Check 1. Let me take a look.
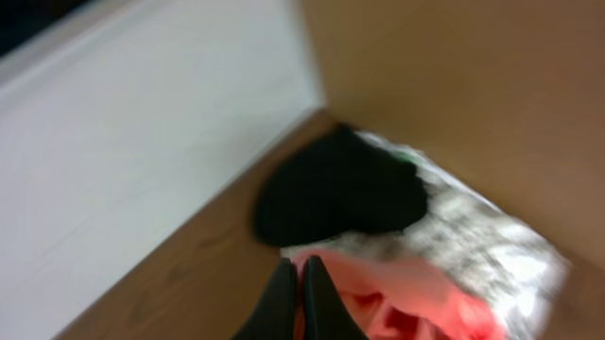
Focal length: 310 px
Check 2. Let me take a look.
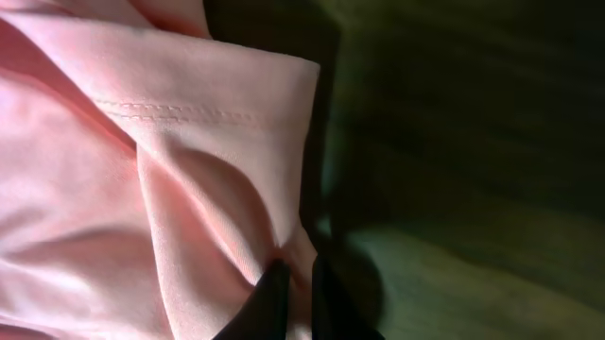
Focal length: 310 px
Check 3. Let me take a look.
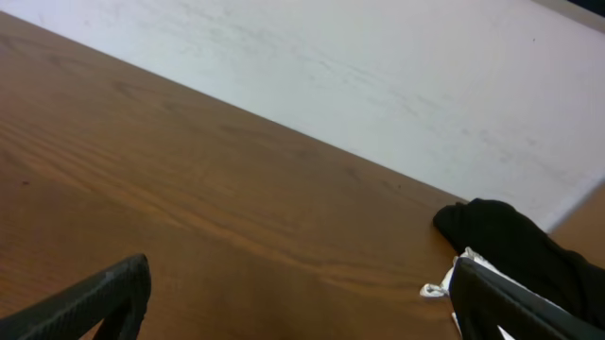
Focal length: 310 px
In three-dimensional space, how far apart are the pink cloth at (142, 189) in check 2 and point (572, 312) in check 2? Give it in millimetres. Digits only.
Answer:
148
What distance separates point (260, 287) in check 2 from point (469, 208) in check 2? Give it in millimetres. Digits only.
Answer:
68
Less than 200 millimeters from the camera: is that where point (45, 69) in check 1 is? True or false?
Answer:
False.
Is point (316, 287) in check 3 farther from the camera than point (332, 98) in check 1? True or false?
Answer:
False.
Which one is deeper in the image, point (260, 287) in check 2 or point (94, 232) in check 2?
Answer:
point (94, 232) in check 2
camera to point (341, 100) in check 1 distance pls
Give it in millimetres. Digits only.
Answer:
617
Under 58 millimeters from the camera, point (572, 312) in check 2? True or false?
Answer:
False.
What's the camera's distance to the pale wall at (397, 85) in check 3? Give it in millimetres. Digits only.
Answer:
560
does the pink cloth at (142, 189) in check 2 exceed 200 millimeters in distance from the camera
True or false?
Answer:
False.
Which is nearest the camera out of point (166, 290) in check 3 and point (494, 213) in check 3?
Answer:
point (166, 290) in check 3
